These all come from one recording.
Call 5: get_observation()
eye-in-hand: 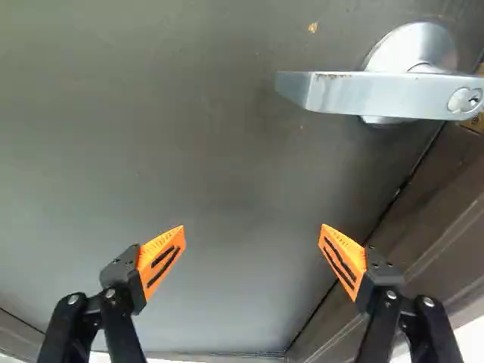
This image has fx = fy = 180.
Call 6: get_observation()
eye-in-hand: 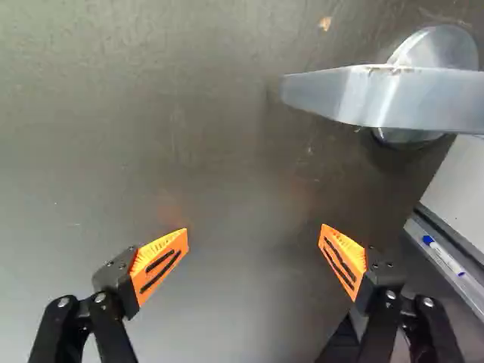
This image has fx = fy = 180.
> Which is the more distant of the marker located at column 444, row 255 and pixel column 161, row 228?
The marker located at column 444, row 255.
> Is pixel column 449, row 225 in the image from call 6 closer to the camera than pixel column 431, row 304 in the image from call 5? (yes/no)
No.
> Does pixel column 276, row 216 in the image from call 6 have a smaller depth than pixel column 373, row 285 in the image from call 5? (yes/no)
No.
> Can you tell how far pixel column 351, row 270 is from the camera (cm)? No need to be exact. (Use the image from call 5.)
13 cm.
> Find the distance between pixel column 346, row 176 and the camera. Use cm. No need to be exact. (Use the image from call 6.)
23 cm.
